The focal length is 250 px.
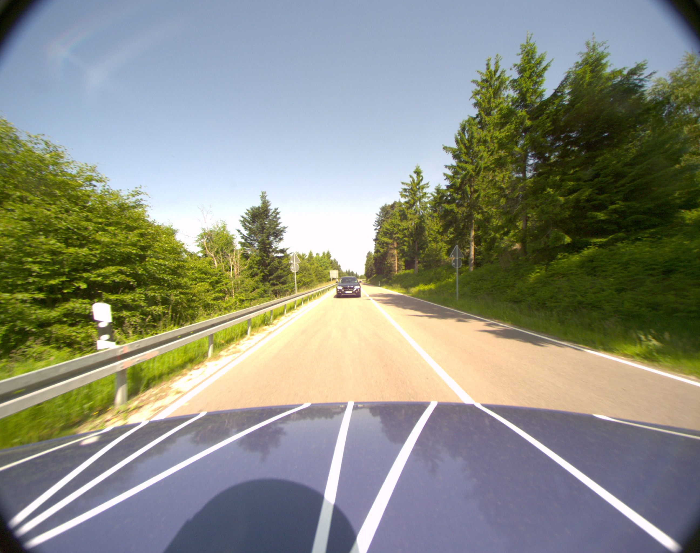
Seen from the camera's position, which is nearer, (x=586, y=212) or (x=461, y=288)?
(x=586, y=212)

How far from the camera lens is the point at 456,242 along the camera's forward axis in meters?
26.9

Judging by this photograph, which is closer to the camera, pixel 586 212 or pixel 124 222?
pixel 124 222

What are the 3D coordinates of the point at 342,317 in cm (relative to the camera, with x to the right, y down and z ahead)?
(-36, 162, 1040)

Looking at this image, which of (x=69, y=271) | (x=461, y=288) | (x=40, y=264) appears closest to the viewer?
(x=40, y=264)

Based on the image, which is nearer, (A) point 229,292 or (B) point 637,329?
(B) point 637,329

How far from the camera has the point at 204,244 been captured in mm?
20232

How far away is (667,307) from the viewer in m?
6.73

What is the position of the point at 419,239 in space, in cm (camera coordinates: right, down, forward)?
(1083, -630, 3933)

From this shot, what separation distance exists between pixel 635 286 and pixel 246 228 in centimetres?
3190

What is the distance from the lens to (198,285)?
16.2 m

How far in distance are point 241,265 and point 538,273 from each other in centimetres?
2511

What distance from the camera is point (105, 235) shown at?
683 centimetres

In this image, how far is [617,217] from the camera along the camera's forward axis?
11306mm

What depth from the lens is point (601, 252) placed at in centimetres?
1015

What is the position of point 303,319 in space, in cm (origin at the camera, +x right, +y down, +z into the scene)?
(-203, 168, 1043)

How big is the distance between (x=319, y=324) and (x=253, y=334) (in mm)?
2406

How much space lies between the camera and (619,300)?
315 inches

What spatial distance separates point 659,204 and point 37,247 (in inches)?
809

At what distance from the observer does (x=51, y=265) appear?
586 cm

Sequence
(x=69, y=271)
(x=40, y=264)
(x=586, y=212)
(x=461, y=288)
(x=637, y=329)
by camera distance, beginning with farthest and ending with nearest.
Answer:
(x=461, y=288)
(x=586, y=212)
(x=637, y=329)
(x=69, y=271)
(x=40, y=264)

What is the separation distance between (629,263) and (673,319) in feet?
11.9

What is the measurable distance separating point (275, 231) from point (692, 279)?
31.1 m
